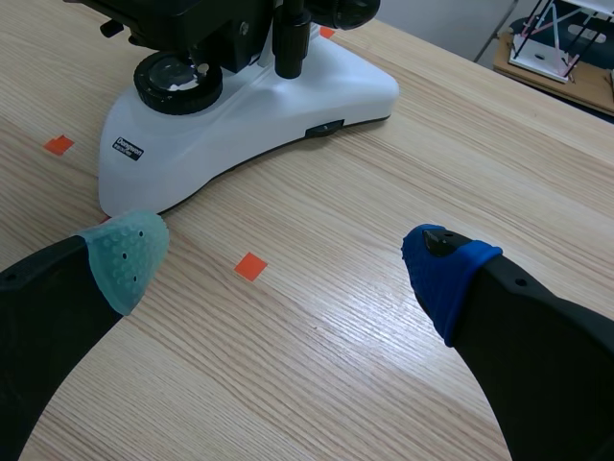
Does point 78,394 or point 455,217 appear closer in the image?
point 78,394

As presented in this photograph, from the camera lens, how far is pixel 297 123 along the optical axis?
1.116 feet

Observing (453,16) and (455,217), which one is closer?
(455,217)

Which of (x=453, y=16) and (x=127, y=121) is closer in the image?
(x=127, y=121)

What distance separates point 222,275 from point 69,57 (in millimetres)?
307

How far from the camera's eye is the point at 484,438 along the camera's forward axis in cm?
25.7

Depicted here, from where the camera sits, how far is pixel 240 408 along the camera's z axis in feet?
0.818

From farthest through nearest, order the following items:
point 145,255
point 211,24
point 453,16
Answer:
point 453,16, point 211,24, point 145,255

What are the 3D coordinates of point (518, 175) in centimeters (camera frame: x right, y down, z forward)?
(21.4, -5.5, 38.8)

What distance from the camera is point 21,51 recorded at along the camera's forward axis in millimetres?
392

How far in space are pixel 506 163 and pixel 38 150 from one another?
45.4 cm

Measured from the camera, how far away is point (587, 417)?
0.063 meters

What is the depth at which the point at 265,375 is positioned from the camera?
262 millimetres

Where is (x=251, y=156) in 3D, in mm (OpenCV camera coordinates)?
(-55, -65, 336)

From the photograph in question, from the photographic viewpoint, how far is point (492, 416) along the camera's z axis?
10.40 inches

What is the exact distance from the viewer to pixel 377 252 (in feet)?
1.056

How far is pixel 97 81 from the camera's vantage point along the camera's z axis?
383mm

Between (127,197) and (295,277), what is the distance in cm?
14.3

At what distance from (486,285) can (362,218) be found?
0.818ft

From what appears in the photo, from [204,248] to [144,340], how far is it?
0.267ft

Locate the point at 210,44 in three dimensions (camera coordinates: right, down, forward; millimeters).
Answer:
(-72, -128, 260)

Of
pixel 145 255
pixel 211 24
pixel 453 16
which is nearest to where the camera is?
pixel 145 255

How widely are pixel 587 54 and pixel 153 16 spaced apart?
4.171ft
